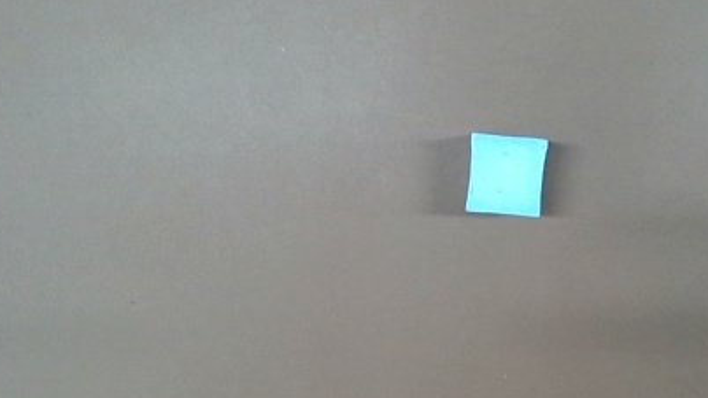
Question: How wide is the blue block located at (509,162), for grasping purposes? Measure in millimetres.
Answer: 59

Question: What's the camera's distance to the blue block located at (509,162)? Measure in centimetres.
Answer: 54.1

